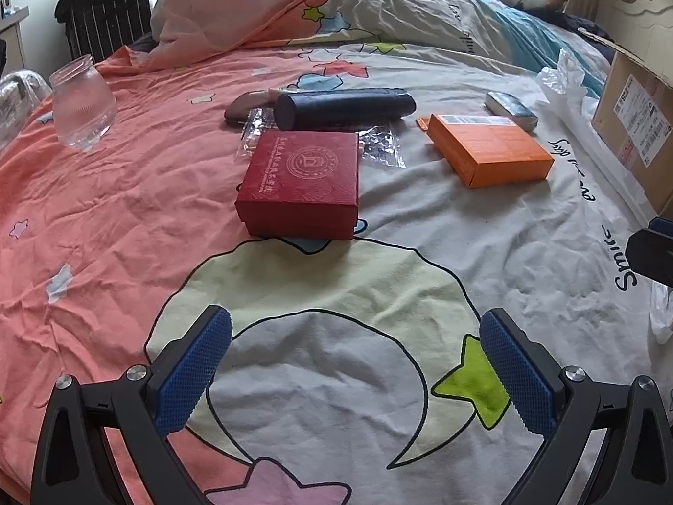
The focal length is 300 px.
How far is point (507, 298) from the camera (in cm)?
16.6
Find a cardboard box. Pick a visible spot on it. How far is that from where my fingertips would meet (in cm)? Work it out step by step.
Where the fingertips would meet: pixel (354, 302), depth ≈ 13.1 cm
Cardboard box: pixel (299, 187), depth ≈ 16.7 cm
Ahead = object depth - fingertip depth = 16.7 - 13.1 = 3.6 cm
Right of the fingertips ≈ -3.1 cm
Down from the fingertips ≈ -5.5 cm
Total distance = sqrt(ahead^2 + right^2 + down^2) = sqrt(3.6^2 + (-3.1)^2 + (-5.5)^2) = 7.3 cm
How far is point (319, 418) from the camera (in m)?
0.117
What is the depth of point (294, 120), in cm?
20.9
